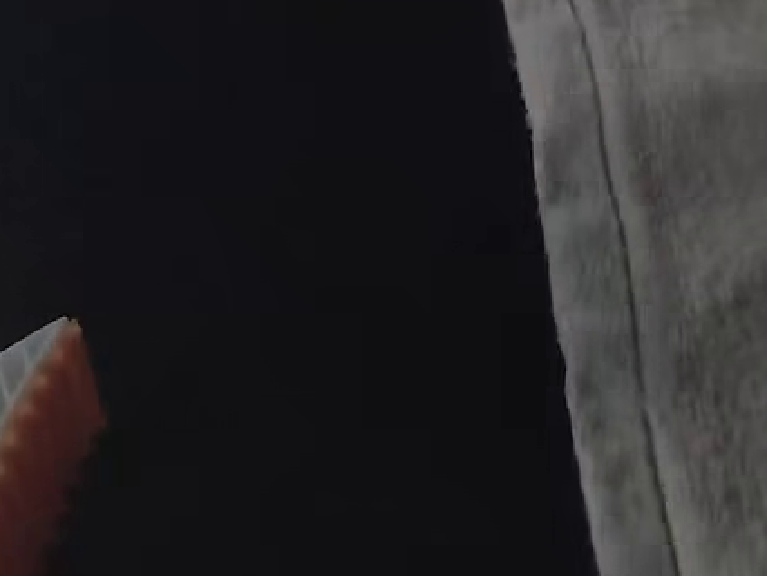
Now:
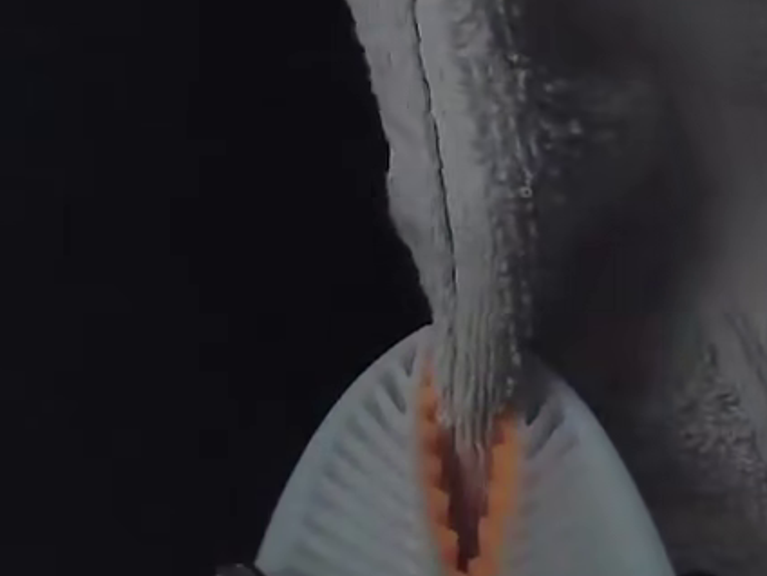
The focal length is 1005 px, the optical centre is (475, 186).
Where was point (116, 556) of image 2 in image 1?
[320, 276]
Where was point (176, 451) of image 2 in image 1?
[398, 171]
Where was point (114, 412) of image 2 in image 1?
[340, 134]
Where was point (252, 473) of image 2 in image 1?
[472, 192]
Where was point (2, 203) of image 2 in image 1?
out of view
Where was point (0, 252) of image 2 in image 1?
[244, 1]
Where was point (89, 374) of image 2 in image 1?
[319, 101]
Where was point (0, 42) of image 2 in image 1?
out of view
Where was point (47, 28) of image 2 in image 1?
out of view
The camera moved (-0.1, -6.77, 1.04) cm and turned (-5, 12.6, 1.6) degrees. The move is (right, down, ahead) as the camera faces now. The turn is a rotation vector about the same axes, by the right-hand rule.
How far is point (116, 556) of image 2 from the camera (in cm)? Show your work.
In image 1: (320, 276)
Lens distortion: too large to triangulate
Depth by eye ≈ 16.6 cm
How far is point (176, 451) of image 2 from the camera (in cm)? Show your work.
In image 1: (398, 171)
Lens distortion: too large to triangulate
Depth by eye ≈ 17.3 cm
